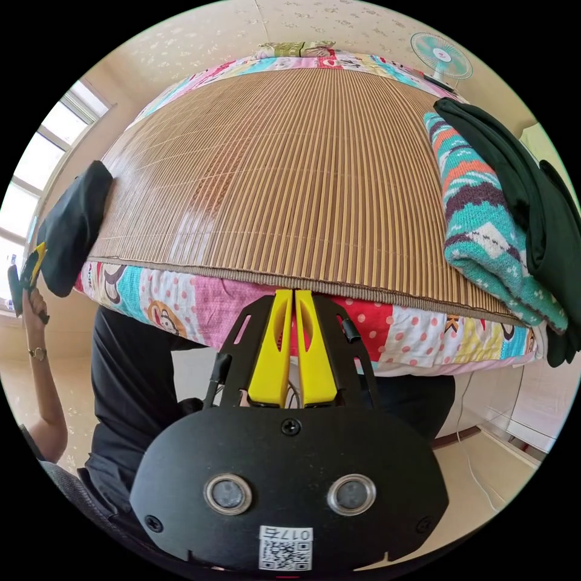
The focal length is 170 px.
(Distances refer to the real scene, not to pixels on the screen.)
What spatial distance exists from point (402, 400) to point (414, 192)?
0.265m

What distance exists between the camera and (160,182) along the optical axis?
0.637 feet

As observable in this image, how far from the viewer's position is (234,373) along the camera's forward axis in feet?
0.214

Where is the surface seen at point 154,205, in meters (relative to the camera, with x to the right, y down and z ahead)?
(-0.211, -0.142, 0.187)

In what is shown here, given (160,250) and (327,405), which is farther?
(160,250)

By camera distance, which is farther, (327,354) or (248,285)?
(248,285)

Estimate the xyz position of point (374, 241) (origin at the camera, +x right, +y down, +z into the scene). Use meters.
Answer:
(0.081, -0.054, 0.146)

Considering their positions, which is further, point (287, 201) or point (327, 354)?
point (287, 201)

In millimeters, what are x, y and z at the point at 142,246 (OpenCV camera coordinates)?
(-210, -72, 178)

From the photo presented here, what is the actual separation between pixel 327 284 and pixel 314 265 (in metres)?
0.020

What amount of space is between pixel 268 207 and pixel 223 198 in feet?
0.200

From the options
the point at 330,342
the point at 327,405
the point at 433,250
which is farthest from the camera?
the point at 433,250

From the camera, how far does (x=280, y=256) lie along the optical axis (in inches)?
5.98

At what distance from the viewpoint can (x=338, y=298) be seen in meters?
0.146

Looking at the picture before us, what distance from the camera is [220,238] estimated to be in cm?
16.3

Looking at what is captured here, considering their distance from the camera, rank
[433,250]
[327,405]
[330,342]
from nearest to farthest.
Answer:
1. [327,405]
2. [330,342]
3. [433,250]

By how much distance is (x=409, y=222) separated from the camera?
0.471 feet

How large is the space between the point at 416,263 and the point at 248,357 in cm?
16.9

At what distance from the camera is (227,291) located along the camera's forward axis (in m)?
0.153

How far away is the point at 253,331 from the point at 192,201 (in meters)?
0.200

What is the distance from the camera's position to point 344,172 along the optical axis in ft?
0.523

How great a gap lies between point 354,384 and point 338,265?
0.353 feet

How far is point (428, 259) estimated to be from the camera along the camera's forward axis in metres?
0.138
